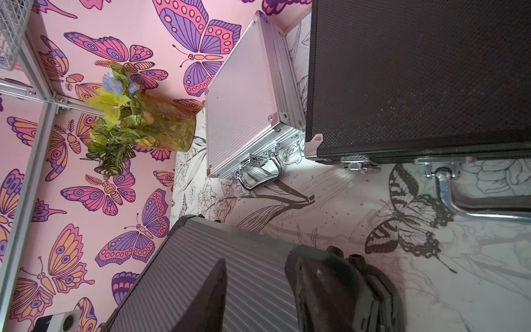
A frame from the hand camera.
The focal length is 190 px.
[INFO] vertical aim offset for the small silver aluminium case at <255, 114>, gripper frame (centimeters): up by 2.5
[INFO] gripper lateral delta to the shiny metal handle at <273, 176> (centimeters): right by 1.9
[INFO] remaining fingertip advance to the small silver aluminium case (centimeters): 21.1
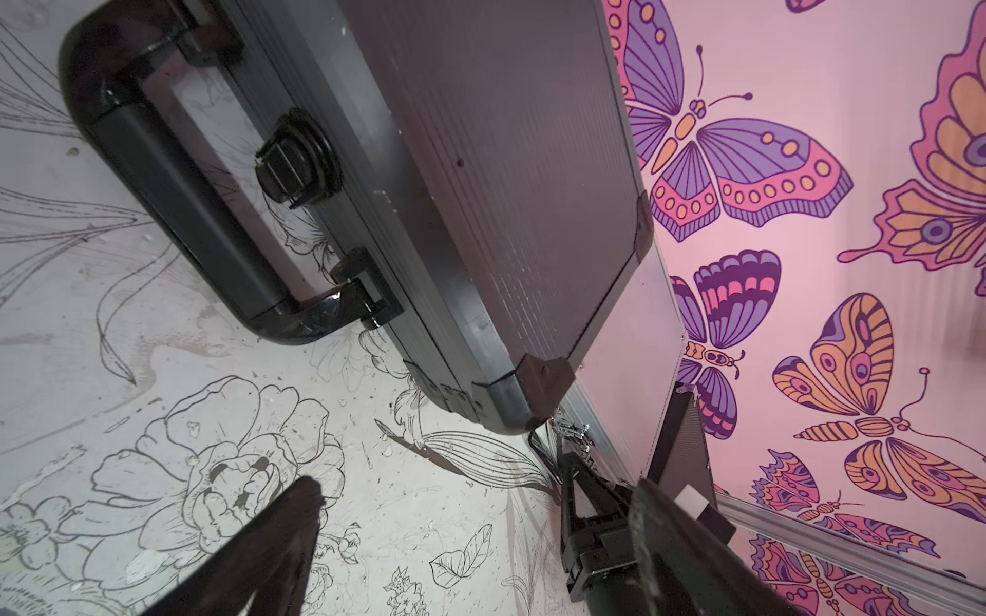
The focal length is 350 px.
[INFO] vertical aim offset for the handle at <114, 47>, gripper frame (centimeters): up by 10.9
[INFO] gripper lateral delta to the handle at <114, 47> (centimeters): left by 13.1
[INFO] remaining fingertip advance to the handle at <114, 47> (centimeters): 8.8
